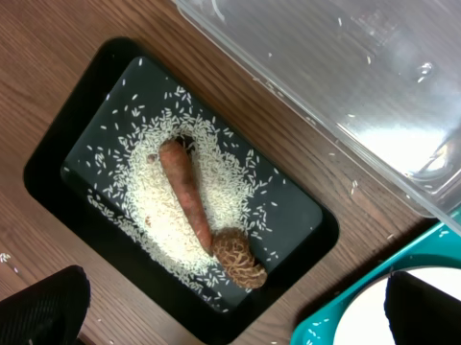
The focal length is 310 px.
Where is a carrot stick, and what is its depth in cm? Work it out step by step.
Pixel: (172, 152)
Endpoints: (167, 141), (211, 250)
Apparent span = √((211 - 167)² + (250 - 141)²) = 118 px
True span ≈ 11.9 cm
Distance = focal length · true span / apparent span = 310 · 11.9 / 118 = 31.3 cm
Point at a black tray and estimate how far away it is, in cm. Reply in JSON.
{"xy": [214, 310], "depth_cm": 34.7}
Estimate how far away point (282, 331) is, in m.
0.344
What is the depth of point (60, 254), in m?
0.366
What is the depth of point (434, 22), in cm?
26.0
